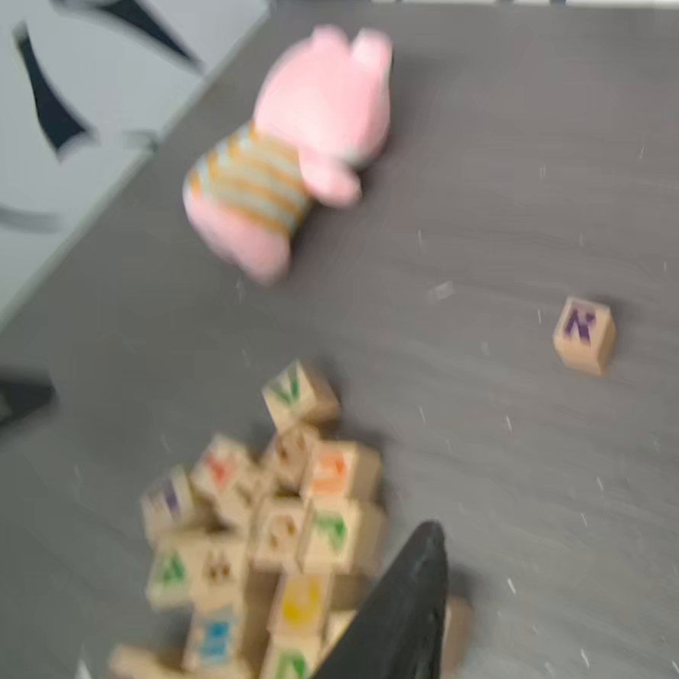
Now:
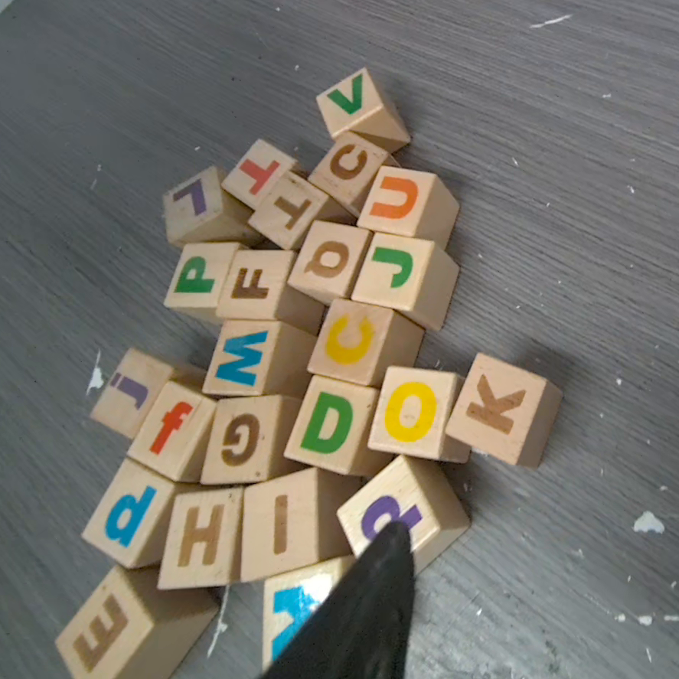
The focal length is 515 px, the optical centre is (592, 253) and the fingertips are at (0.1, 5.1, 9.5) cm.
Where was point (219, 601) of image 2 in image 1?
out of view
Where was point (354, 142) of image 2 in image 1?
[293, 425]
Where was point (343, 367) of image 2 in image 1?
[296, 624]
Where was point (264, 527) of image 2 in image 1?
out of view
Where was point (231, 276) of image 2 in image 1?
[200, 560]
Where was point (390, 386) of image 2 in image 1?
[334, 629]
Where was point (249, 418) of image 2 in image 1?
out of view
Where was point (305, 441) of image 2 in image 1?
out of view
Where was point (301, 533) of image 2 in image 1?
out of view
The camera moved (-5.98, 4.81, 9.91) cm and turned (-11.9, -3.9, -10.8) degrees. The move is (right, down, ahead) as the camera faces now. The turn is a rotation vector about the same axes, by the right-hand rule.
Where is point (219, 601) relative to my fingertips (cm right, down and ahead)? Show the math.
In image 1: out of view, so can't triangulate
Depth by eye ≈ 20.8 cm
Right of the camera ≈ -15.1 cm
Down from the camera ≈ 13.2 cm
Offset = (right, down, depth) - fingertips = (-15.1, 13.2, 20.8) - (0.1, 5.1, 9.5) = (-15.2, 8.1, 11.3) cm
Is that point where the fingertips would close? no
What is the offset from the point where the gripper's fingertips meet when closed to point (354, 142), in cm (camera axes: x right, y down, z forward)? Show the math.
In image 1: (293, 425)
Lens distortion: small, but non-square pixels can throw off triangulation
Depth by eye ≈ 24.4 cm
Right of the camera ≈ -11.3 cm
Down from the camera ≈ -4.9 cm
Offset = (right, down, depth) - fingertips = (-11.3, -4.9, 24.4) - (0.1, 5.1, 9.5) = (-11.4, -10.0, 14.9) cm
Is that point where the fingertips would close? no
